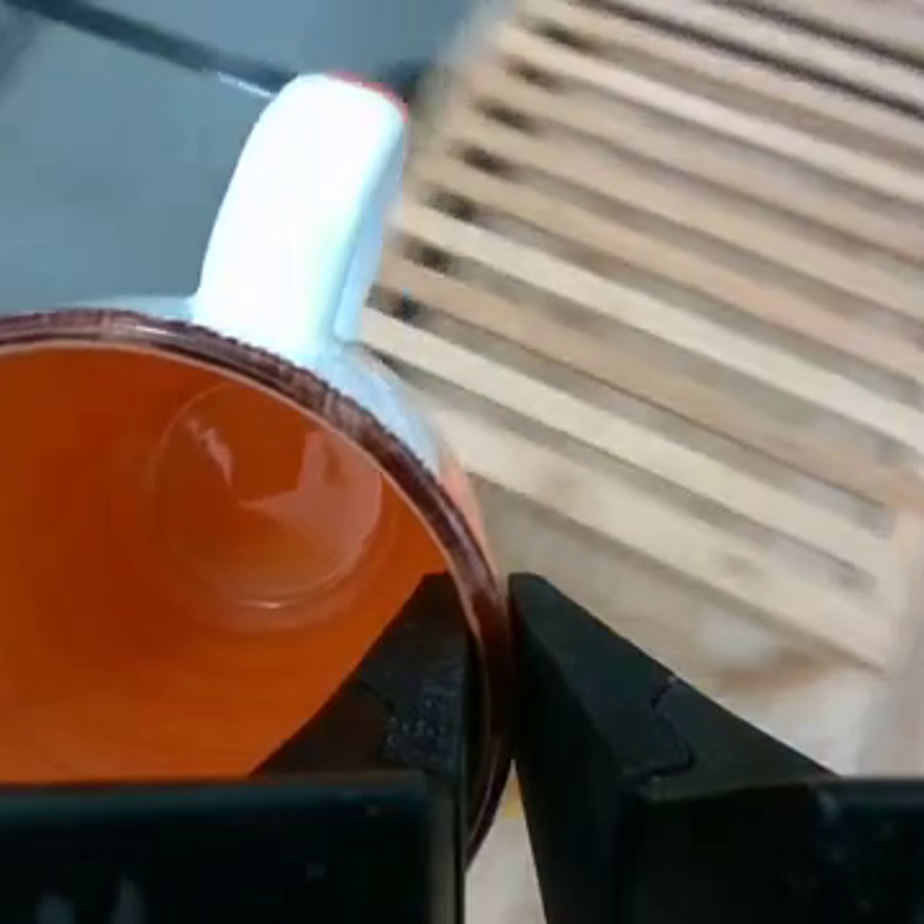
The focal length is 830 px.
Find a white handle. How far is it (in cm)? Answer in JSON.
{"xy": [291, 260], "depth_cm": 10.0}
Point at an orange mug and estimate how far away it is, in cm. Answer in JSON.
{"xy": [91, 530], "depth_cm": 14.2}
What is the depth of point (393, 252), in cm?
34.8
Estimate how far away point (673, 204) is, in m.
0.349
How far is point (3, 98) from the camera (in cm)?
167.8
